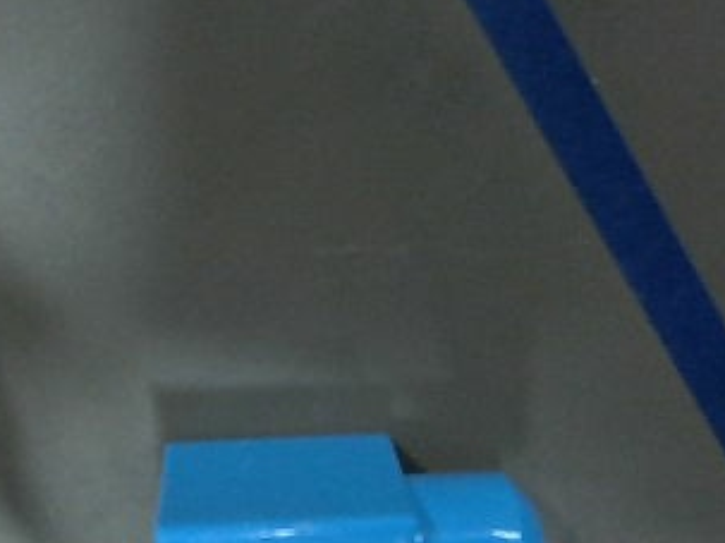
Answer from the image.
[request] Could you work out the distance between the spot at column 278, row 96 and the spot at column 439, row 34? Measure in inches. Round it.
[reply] 1 in
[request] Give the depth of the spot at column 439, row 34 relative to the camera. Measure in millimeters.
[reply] 160 mm
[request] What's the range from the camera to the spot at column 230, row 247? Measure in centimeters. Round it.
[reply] 16 cm
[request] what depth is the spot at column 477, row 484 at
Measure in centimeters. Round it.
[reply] 16 cm
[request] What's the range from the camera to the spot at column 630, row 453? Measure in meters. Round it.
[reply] 0.18 m
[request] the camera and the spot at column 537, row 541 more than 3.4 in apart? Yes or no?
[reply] yes
